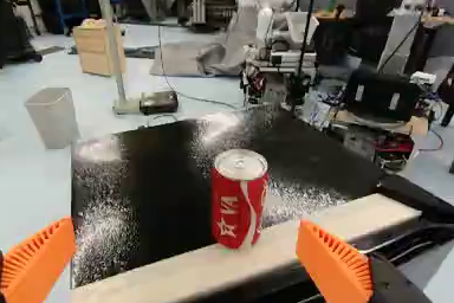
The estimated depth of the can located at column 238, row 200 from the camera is 28.7 cm.
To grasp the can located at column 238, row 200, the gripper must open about 5.7 cm.
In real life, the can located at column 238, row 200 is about 11.3 cm long.
